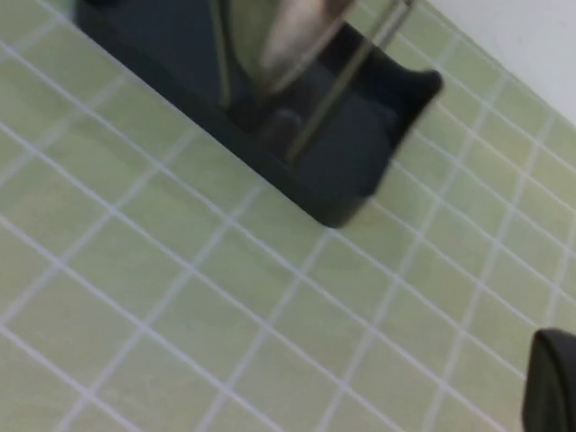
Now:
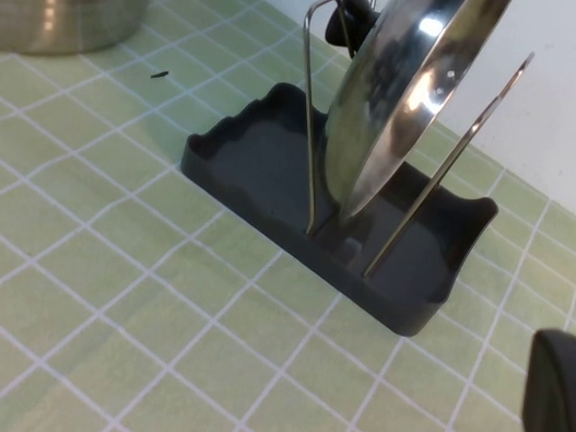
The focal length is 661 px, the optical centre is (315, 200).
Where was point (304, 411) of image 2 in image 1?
[214, 313]
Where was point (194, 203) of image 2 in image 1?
[92, 66]
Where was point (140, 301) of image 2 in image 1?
[21, 186]
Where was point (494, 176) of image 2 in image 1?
[449, 41]
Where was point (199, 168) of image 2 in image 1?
[96, 20]
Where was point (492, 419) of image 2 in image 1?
[418, 316]
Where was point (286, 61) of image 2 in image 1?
out of view
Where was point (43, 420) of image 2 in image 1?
out of view
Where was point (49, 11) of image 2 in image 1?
out of view
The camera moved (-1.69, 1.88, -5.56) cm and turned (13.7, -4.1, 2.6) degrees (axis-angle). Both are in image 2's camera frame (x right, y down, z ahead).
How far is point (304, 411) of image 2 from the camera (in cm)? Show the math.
In image 1: (214, 313)
Lens distortion: small
With the camera's turn undone = (214, 313) rotated by (-13.7, 4.1, -2.6) degrees = (266, 488)
Parallax in y = 488 - 411 = 77 px
Pixels from centre = 488 - 200 = 288 px
Depth = (focal length × move down - pixels from centre × move ahead) / parallax = (661 × 1.88 - 288 × (-5.56)) / 77 = (1242.68 - (-1601.28)) / 77 = 2843.96 / 77 = 36.9 cm
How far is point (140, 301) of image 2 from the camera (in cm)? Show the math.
In image 1: (21, 186)
Lens distortion: small
With the camera's turn undone = (21, 186) rotated by (-13.7, 4.1, -2.6) degrees = (73, 357)
Parallax in x = 73 - 140 = -67 px
Pixels from centre = 73 - 315 = -242 px
Depth = (focal length × move right - pixels from centre × move ahead) / parallax = (661 × (-1.69) - (-242) × (-5.56)) / (-67) = (-1117.09 - 1345.52) / (-67) = -2462.61 / (-67) = 36.8 cm
